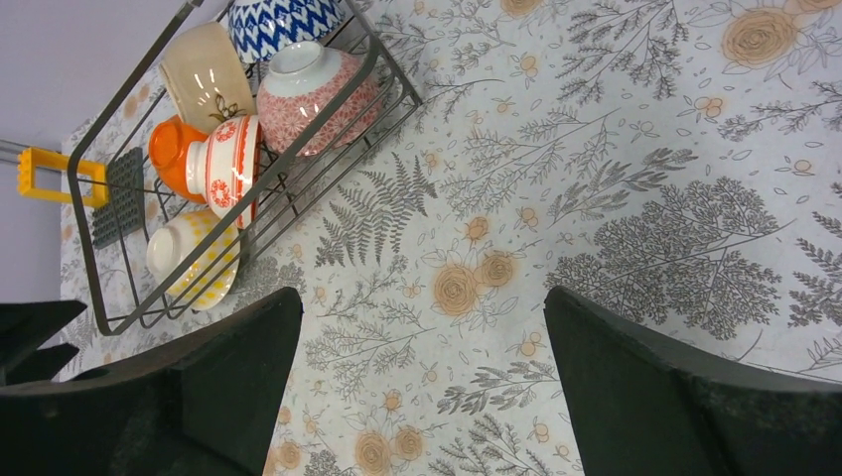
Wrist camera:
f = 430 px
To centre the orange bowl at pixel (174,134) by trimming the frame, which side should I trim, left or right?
right
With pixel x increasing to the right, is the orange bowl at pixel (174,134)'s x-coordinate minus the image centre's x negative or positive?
negative
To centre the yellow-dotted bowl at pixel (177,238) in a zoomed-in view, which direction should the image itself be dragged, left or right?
right
